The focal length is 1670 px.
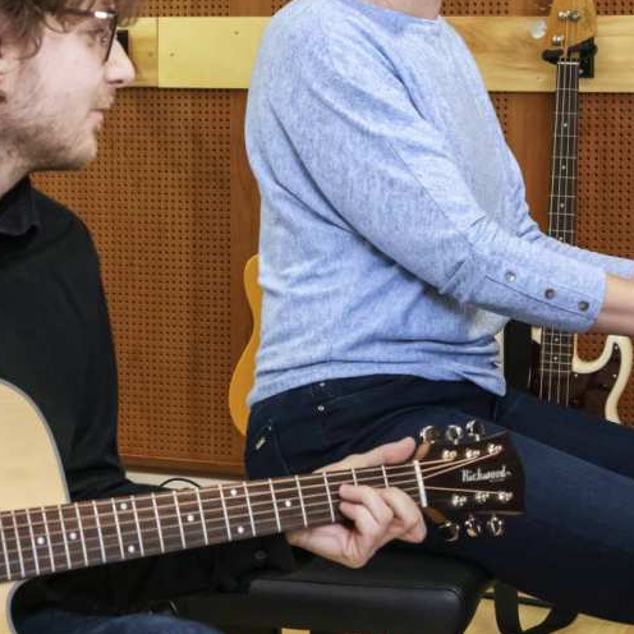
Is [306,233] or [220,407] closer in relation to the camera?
[306,233]

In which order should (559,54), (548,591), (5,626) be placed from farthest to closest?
1. (559,54)
2. (548,591)
3. (5,626)

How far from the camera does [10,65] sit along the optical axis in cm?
183

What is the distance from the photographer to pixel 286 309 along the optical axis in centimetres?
232

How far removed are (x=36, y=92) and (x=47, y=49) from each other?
5cm

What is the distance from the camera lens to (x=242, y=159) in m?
4.21

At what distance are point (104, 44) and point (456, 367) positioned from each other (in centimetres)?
74

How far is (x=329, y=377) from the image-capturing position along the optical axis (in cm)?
227

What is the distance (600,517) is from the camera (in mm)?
2115

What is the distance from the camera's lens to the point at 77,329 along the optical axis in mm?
1970

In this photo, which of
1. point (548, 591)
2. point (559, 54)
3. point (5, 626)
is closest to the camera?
point (5, 626)

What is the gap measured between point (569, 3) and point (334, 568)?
6.31 ft

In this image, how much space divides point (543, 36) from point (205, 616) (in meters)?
2.10

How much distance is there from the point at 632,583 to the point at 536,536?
5.1 inches

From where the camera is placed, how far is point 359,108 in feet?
7.30

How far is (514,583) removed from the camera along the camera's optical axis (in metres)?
2.19

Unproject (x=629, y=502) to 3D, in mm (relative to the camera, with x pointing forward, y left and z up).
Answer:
(2141, -392, -233)

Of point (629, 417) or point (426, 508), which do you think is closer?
point (426, 508)

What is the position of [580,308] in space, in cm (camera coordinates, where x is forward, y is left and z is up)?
(221, -34, 1)

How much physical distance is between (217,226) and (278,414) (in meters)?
2.03

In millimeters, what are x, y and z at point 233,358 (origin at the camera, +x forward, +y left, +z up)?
(4315, 216, -107)

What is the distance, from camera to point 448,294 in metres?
2.28

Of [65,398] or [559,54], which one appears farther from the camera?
[559,54]
